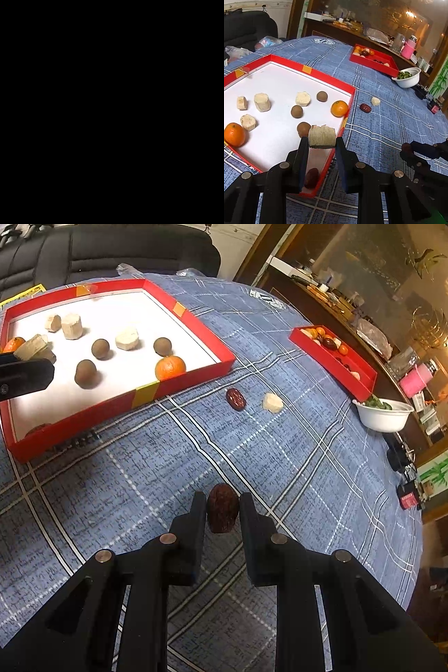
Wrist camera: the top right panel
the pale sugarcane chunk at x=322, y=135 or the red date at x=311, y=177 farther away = The red date.
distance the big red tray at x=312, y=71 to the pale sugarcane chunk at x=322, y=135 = 24.7cm.
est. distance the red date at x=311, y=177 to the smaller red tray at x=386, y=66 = 52.8cm.
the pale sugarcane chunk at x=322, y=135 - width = 2.4cm.
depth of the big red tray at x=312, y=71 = 32.3cm.
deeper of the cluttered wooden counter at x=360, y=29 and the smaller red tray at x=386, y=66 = The cluttered wooden counter.
